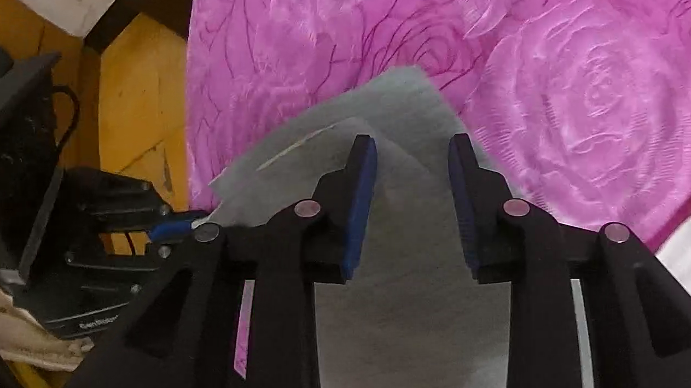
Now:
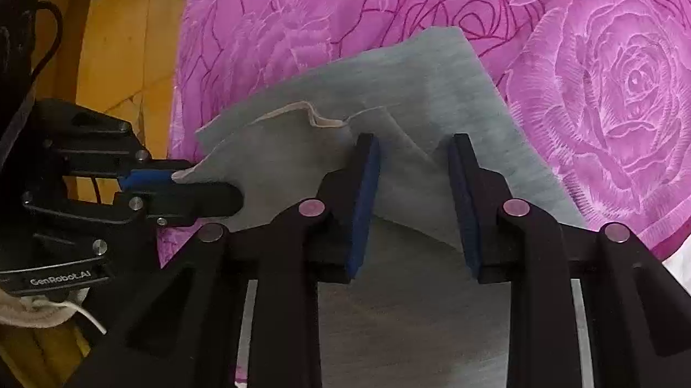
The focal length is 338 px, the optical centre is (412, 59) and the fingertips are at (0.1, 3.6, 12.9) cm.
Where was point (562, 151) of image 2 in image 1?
[528, 171]
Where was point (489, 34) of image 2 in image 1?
[447, 69]
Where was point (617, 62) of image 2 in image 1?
[577, 78]
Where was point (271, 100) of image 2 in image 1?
[266, 148]
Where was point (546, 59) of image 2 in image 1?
[504, 86]
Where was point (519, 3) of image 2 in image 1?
[474, 34]
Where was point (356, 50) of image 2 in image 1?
[329, 97]
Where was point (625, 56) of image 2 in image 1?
[585, 70]
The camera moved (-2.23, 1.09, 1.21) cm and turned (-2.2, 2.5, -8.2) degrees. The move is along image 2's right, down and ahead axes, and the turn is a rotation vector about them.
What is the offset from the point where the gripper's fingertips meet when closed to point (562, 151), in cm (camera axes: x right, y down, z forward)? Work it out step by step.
Match in image 1: (528, 171)
Lens distortion: too large to triangulate
Depth ~ 11.0 cm
Right of the camera ~ 5.4 cm
Down from the camera ~ 3.3 cm
Offset = (right, down, depth) - fingertips = (5.4, 3.3, 11.0) - (0.1, 3.6, 12.9) = (5.3, -0.3, -1.9) cm
Between the fingers? no
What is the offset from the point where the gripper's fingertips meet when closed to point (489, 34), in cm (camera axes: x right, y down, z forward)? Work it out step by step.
Match in image 1: (447, 69)
Lens distortion: small
Corrected for the turn = (447, 69) rotated by (2.2, -2.5, 8.2) degrees = (431, 60)
Parallax in x = 431 - 489 = -58 px
Pixels from centre = 431 - 412 = 19 px
Depth = (focal length * move right - pixels from centre * move ahead) / parallax = (338 * (-2.23) - 19 * 1.21) / (-58) = (-753.74 - 22.99) / (-58) = -776.73 / (-58) = 13.4 cm
Right of the camera = (x - centre x) * depth / focal length = (489 - 412) * 13.4 / 338 = 3.1 cm
Down from the camera = (y - centre y) * depth / focal length = (34 - 59) * 13.4 / 338 = -1.0 cm
Offset = (right, down, depth) - fingertips = (3.1, -1.0, 13.4) - (0.1, 3.6, 12.9) = (3.0, -4.6, 0.5) cm
Between the fingers? no
